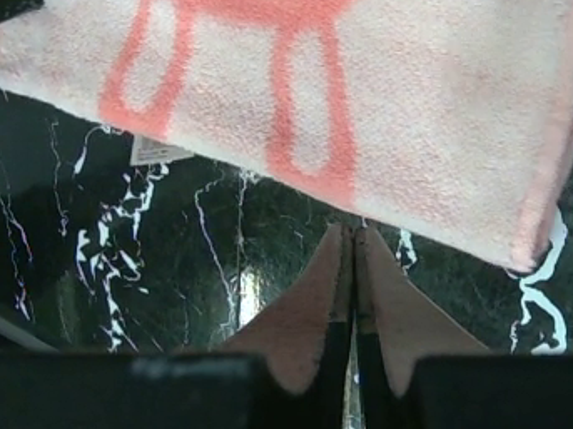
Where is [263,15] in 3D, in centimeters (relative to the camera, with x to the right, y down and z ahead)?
(-0.8, -6.7, 21.7)

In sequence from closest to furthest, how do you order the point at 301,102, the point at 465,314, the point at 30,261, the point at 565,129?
1. the point at 565,129
2. the point at 301,102
3. the point at 465,314
4. the point at 30,261

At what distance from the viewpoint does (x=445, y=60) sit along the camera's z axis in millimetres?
186

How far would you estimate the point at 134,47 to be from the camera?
25.3 cm

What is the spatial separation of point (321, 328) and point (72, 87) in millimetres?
217

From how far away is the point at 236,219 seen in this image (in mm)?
291

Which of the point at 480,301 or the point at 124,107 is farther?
the point at 124,107

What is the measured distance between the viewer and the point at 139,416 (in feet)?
0.113

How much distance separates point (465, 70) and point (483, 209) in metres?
0.042

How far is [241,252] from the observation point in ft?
0.977

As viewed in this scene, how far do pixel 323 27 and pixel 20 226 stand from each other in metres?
0.254

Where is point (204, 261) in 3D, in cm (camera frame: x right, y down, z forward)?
(-3.7, 2.1, 31.4)

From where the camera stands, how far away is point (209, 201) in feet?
0.973

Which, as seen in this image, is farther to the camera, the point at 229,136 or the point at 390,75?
the point at 229,136

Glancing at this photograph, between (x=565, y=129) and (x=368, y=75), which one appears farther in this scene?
(x=368, y=75)

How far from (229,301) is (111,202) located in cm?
7.9

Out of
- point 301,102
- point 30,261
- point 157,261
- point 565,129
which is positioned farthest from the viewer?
point 30,261

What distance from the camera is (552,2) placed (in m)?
0.163

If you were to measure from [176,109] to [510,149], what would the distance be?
0.413ft

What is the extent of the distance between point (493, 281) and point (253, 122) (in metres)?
0.103

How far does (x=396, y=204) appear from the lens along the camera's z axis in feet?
0.689

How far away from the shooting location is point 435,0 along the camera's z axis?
0.597ft

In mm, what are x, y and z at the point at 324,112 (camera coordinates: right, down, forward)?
(13, -34, 217)
